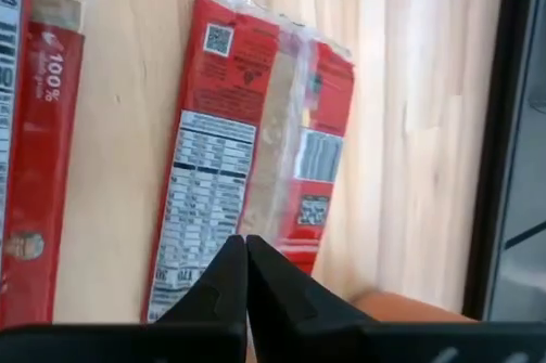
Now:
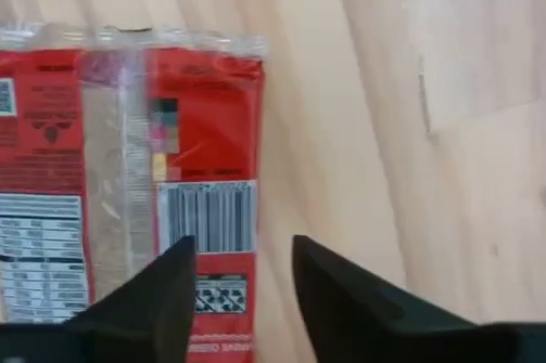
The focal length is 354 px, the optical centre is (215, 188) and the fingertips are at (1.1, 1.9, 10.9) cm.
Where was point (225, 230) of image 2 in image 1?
[326, 166]
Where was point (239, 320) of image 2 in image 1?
[318, 230]
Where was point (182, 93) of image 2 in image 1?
[325, 73]
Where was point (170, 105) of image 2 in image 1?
[318, 79]
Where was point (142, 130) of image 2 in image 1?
[302, 90]
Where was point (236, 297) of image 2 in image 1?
[321, 213]
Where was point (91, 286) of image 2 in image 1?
[245, 198]
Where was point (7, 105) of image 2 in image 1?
[223, 47]
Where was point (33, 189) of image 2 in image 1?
[225, 114]
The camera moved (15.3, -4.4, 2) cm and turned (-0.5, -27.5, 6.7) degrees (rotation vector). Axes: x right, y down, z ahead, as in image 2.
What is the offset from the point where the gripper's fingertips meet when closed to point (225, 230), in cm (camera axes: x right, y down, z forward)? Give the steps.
Same point in image 1: (326, 166)
Lens distortion: small
Corrected for the turn = (326, 166) rotated by (0.5, 27.5, -6.7) degrees = (562, 125)
Disparity in x = 562 - 225 = 337 px
Pixels from centre = 562 - 215 = 347 px
Depth = (focal length · move right - pixels from centre · move ahead) / disparity = (354 · 15.3 - 347 · 2) / 337 = (5416.2 - 694) / 337 = 4722.2 / 337 = 14.0 cm
Right of the camera = (x - centre x) · depth / focal length = (225 - 215) · 14.0 / 354 = 0.4 cm
Down from the camera = (y - centre y) · depth / focal length = (230 - 188) · 14.0 / 354 = 1.7 cm
Offset = (right, down, depth) - fingertips = (0.4, 1.7, 14.0) - (1.1, 1.9, 10.9) = (-0.7, -0.2, 3.1) cm
Is that point where the fingertips would close? no
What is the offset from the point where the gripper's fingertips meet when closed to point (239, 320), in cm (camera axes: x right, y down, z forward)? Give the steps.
Same point in image 1: (318, 230)
Lens distortion: small
Corrected for the turn = (318, 230) rotated by (0.5, 27.5, -6.7) degrees = (559, 212)
Disparity in x = 559 - 239 = 320 px
Pixels from centre = 559 - 215 = 344 px
Depth = (focal length · move right - pixels from centre · move ahead) / disparity = (354 · 15.3 - 344 · 2) / 320 = (5416.2 - 688) / 320 = 4728.2 / 320 = 14.8 cm
Right of the camera = (x - centre x) · depth / focal length = (239 - 215) · 14.8 / 354 = 1.0 cm
Down from the camera = (y - centre y) · depth / focal length = (320 - 188) · 14.8 / 354 = 5.5 cm
Offset = (right, down, depth) - fingertips = (1.0, 5.5, 14.8) - (1.1, 1.9, 10.9) = (-0.1, 3.6, 3.9) cm
Is that point where the fingertips would close? no
